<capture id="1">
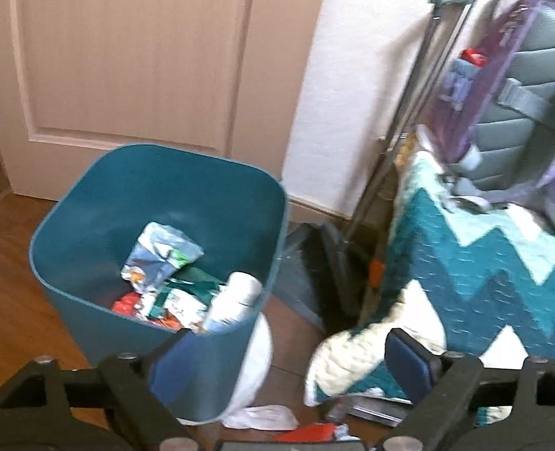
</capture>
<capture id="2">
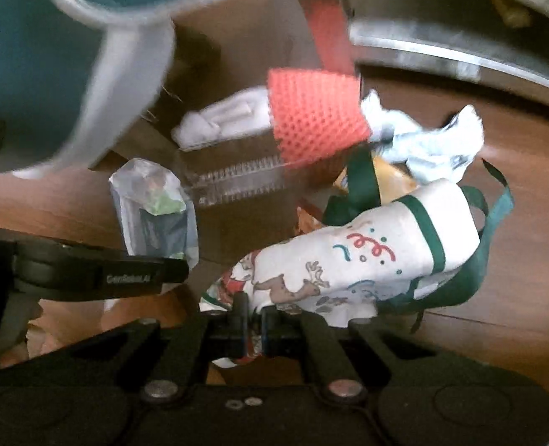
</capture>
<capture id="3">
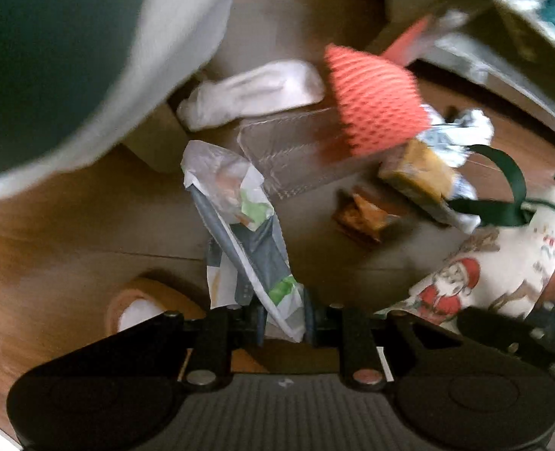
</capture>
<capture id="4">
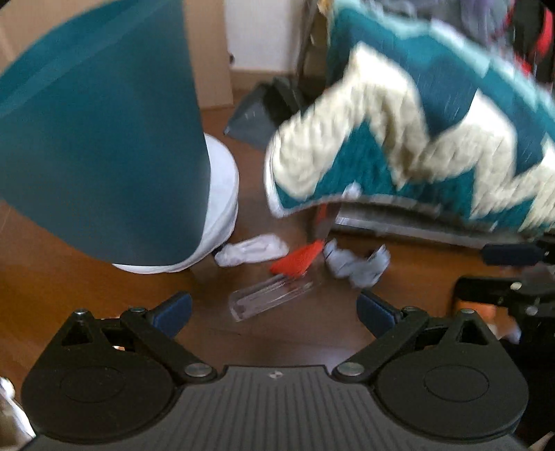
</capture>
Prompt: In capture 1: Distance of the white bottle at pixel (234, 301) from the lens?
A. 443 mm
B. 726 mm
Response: A.

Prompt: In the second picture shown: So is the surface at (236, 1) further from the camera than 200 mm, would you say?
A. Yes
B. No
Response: A.

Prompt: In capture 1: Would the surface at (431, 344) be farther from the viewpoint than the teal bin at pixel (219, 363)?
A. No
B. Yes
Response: B.

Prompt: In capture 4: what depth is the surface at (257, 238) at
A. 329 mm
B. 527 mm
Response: B.

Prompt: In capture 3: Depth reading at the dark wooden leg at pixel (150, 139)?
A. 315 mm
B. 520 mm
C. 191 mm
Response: C.

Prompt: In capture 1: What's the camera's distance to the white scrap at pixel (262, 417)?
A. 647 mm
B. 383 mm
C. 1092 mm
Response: A.

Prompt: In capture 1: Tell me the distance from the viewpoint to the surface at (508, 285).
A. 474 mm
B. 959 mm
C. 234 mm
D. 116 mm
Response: A.

